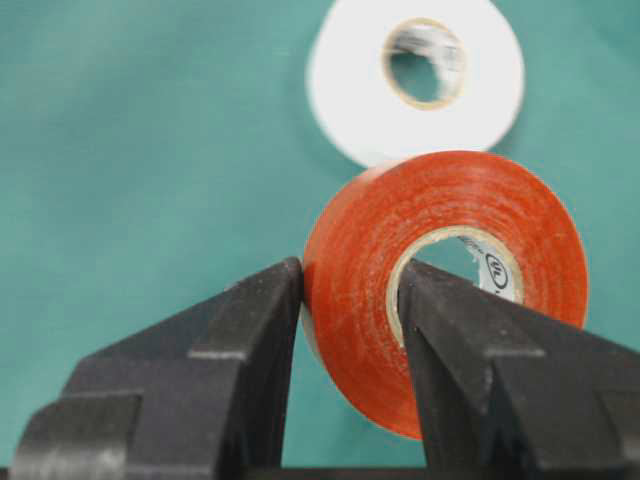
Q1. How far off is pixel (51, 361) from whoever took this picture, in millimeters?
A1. It's about 206 mm away.

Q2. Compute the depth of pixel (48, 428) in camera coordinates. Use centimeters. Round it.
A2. It's roughly 8 cm from the lens.

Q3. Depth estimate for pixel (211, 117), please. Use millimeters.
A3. The camera is 231 mm from pixel (211, 117).

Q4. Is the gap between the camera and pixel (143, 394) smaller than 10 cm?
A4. yes

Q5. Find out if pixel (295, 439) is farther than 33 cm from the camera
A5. no

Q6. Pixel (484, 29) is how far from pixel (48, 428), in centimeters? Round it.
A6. I'd say 21 cm.

